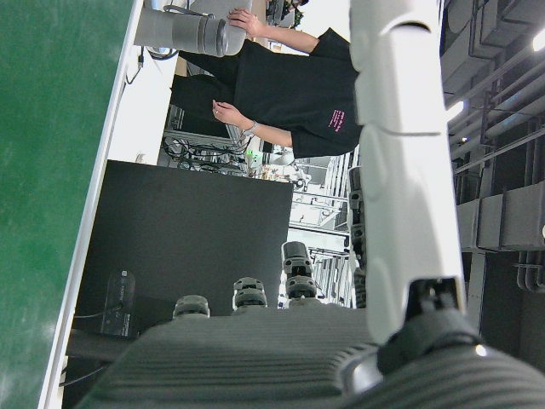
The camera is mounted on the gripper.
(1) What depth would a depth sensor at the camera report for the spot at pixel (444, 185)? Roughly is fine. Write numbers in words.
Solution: Seventy-two millimetres
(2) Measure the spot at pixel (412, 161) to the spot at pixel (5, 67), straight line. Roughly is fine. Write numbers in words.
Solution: One hundred fifty-six millimetres
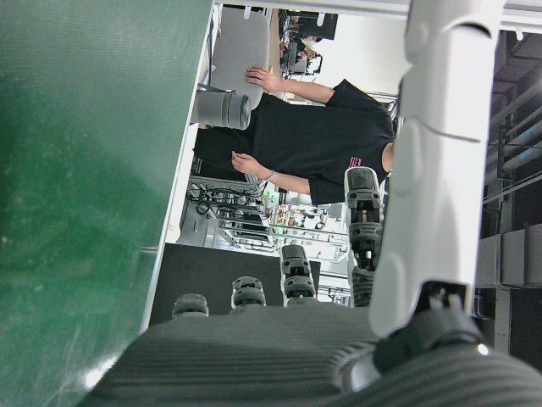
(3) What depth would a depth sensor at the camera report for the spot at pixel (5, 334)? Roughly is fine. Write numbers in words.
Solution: One hundred nineteen millimetres
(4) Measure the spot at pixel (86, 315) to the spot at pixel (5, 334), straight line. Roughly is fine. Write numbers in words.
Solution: Fifty-five millimetres
